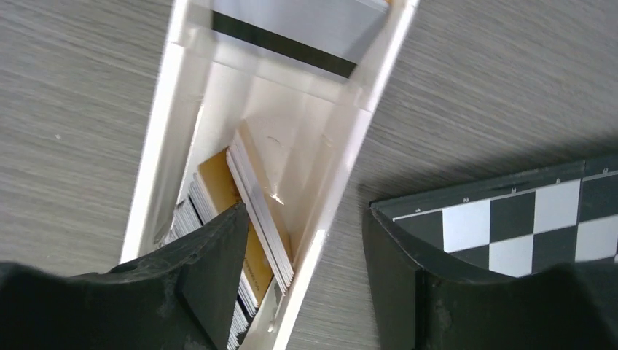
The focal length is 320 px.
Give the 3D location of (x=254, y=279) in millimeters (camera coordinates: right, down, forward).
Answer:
(-31, 56, 171)

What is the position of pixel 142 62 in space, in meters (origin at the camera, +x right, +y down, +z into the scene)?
(-0.101, -0.069, 0.188)

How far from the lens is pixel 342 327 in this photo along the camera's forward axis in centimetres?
26.2

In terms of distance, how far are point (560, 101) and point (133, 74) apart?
295 millimetres

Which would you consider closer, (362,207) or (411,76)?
(411,76)

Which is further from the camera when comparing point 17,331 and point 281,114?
point 281,114

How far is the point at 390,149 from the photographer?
22.4 centimetres

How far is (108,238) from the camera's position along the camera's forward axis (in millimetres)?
214

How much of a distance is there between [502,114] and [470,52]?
0.171 feet

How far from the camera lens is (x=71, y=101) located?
188 mm

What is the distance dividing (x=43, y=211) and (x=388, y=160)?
0.767ft

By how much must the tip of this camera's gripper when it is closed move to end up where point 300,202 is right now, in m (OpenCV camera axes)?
(-0.004, 0.001, 0.072)

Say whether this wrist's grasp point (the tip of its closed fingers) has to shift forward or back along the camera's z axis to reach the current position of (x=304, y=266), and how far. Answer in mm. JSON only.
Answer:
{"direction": "forward", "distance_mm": 23}

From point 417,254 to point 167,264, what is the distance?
66 millimetres

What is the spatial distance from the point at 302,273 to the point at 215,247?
88 millimetres

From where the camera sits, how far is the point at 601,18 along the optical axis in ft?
0.714

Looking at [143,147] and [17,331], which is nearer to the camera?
[17,331]

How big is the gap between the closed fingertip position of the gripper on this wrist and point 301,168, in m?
0.070

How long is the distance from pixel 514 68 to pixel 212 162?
0.702 ft

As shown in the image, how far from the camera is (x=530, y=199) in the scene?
0.740ft

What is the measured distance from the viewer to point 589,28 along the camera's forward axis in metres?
0.219

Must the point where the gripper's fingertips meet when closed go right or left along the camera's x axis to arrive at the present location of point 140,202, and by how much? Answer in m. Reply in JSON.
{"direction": "left", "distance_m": 0.079}

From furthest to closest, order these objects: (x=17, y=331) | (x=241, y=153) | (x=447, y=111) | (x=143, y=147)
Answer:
(x=447, y=111) → (x=143, y=147) → (x=241, y=153) → (x=17, y=331)

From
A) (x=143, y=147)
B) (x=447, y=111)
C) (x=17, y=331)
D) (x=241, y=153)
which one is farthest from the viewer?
(x=447, y=111)

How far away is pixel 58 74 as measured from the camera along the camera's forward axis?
0.602 feet

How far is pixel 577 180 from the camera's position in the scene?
0.743 ft

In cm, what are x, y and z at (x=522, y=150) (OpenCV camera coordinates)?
(16.1, -2.0, 23.8)
